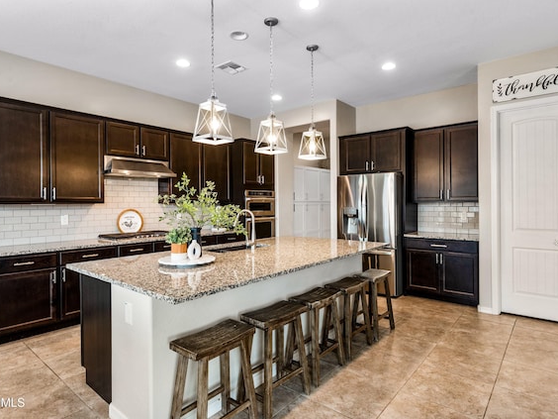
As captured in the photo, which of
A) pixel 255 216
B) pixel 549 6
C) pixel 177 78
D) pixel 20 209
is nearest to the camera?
pixel 549 6

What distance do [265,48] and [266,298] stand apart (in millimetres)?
2562

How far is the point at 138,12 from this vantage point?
9.38 ft

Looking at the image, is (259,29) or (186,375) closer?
(186,375)

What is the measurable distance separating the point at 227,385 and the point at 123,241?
2477 millimetres

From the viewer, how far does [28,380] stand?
251 centimetres

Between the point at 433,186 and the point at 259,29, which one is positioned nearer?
the point at 259,29

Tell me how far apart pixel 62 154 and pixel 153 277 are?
2.63 m

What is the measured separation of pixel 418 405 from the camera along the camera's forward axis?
2.24 m

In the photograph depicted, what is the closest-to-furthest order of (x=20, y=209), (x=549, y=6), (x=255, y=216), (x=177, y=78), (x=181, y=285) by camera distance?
(x=181, y=285)
(x=549, y=6)
(x=20, y=209)
(x=177, y=78)
(x=255, y=216)

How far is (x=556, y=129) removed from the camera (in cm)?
372

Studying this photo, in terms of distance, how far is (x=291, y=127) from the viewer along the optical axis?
6.01 m

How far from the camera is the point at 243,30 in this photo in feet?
10.5

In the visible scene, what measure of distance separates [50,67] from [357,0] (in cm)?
344

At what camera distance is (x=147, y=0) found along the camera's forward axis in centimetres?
270

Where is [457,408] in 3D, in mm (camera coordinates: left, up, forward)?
(-1135, -1266, 2211)

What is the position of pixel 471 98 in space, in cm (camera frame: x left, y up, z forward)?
(-266, 153, 482)

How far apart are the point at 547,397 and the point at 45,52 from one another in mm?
5303

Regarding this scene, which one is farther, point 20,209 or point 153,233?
point 153,233

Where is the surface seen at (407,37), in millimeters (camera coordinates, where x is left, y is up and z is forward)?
(-1256, 1691, 3411)

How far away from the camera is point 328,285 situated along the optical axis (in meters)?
3.02

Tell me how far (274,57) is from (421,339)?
330cm

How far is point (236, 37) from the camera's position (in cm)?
331
